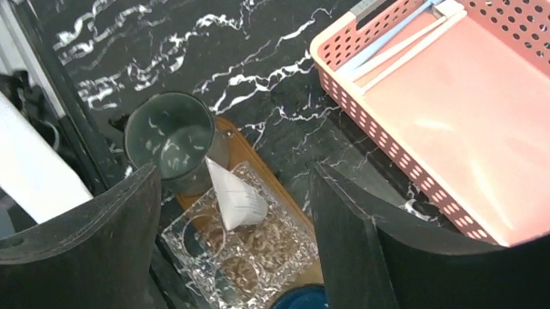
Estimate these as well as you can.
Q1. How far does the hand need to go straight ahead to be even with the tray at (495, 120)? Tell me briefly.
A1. 18.4 cm more.

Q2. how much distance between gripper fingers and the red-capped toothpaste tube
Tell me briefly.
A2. Estimated at 11.4 cm.

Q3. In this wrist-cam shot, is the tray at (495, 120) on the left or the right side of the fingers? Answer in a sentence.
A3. That's right.

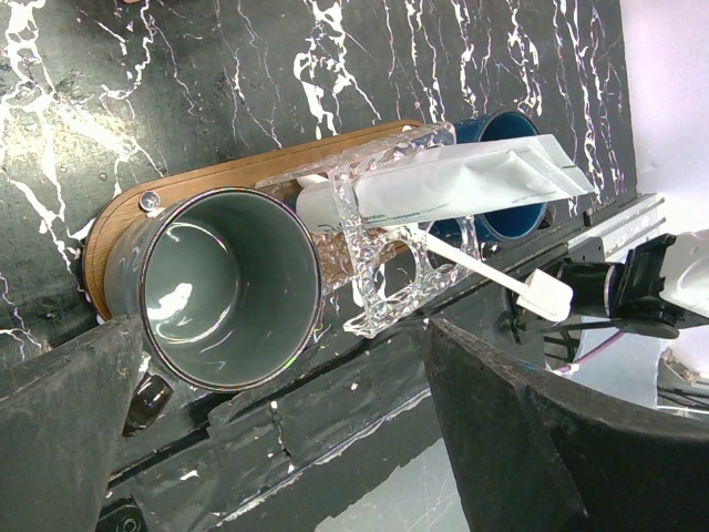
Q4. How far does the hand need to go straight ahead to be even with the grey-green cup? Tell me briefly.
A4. 10.6 cm more.

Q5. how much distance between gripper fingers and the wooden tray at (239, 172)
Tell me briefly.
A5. Estimated at 17.8 cm.

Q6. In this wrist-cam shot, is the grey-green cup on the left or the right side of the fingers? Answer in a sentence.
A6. That's left.

